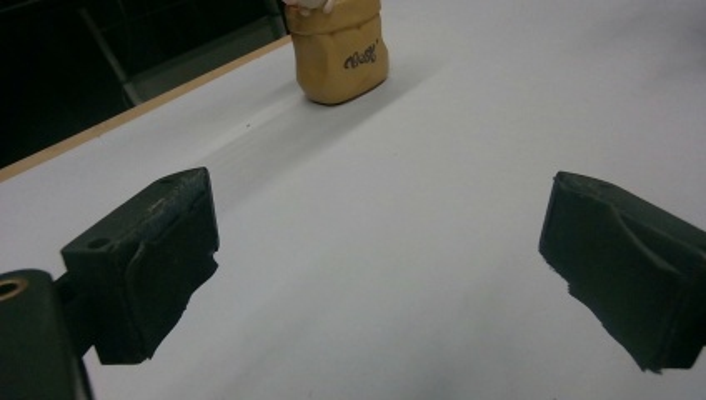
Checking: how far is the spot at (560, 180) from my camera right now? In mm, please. 86 mm
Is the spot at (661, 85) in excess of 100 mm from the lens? Yes
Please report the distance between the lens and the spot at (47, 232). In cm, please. 25.4 cm
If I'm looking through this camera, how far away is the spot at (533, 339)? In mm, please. 137 mm
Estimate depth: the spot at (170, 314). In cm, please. 7.5 cm
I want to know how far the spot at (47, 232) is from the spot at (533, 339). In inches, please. 12.2 in
